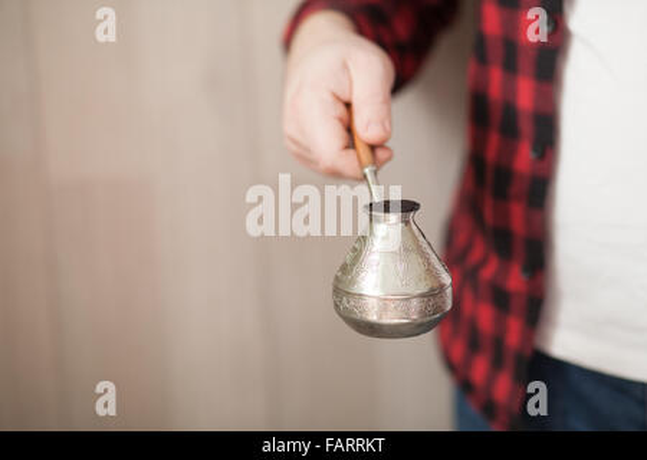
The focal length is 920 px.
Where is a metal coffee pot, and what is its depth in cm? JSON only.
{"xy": [390, 270], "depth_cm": 68.1}
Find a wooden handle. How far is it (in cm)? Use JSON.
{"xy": [361, 145], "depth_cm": 73.2}
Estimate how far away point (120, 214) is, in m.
1.013
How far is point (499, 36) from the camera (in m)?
0.843
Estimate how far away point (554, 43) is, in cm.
78.1
